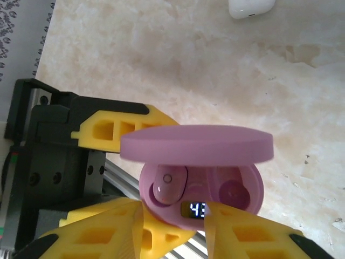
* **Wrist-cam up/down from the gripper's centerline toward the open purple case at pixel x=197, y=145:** up
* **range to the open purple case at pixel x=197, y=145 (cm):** 6.6
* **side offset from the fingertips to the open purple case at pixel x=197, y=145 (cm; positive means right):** 0.7
